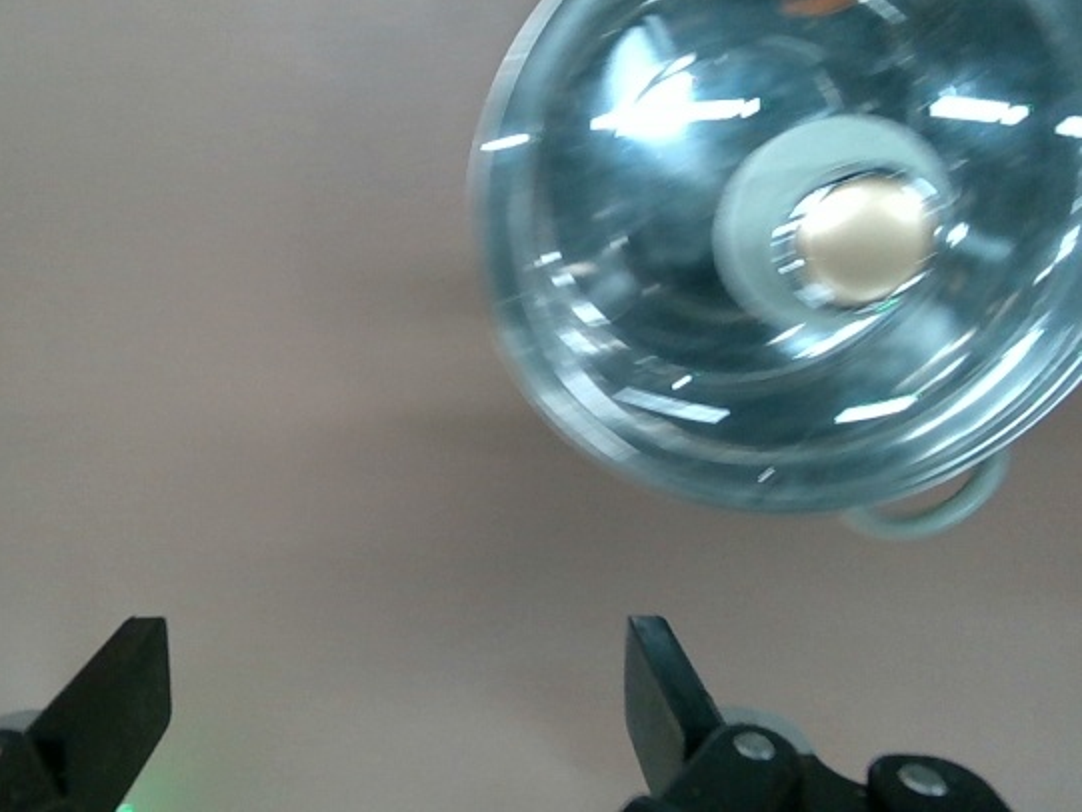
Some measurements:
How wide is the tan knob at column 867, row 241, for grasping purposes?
3.6 cm
